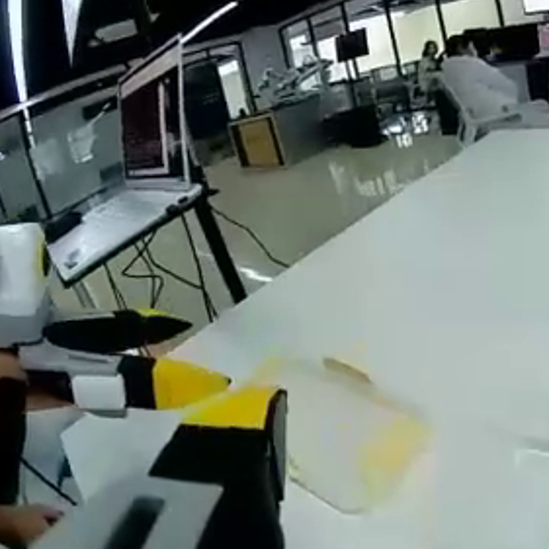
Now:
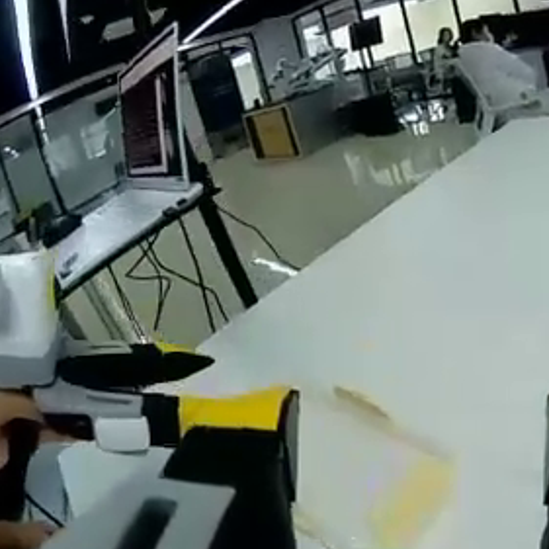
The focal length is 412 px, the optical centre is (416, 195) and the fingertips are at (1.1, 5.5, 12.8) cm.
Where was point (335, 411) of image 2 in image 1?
[323, 382]
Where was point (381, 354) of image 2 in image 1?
[367, 333]
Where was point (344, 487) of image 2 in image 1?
[333, 445]
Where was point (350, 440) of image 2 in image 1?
[338, 408]
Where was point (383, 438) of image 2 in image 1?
[369, 404]
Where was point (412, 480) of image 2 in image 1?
[394, 437]
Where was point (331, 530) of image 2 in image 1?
[320, 483]
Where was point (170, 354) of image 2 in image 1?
[152, 318]
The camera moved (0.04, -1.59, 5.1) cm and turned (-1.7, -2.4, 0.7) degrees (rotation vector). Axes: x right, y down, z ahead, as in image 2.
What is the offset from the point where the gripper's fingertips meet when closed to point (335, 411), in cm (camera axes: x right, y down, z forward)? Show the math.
Same point in image 1: (323, 382)
Lens distortion: too large to triangulate
Depth ≈ 30.7 cm
Right of the camera ≈ -6.8 cm
Down from the camera ≈ 18.1 cm
Offset = (right, down, depth) - fingertips = (-6.8, 18.1, 30.7) - (1.1, 5.5, 12.8) = (-7.9, 12.6, 17.9) cm
Would the fingertips close on that exact spot? no
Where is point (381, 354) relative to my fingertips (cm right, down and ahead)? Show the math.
Same point in image 1: (367, 333)
Lens distortion: small
Without the rotation = (367, 333) rotated by (1.7, 2.4, -0.7) degrees = (386, 319)
Shift in y = 319 - 354 = -35 px
Pixels from centre = 319 - 195 = 124 px
Depth = (focal length × move down - pixels from centre × move ahead) / shift = (412 × (-1.59) - 124 × 5.1) / (-35) = (-655.08 - 632.4) / (-35) = -1287.48 / (-35) = 36.8 cm
Right of the camera ≈ -3.3 cm
Down from the camera ≈ 15.0 cm
Offset = (right, down, depth) - fingertips = (-3.3, 15.0, 36.8) - (1.1, 5.5, 12.8) = (-4.4, 9.5, 24.0) cm
Would the fingertips close on that exact spot? no
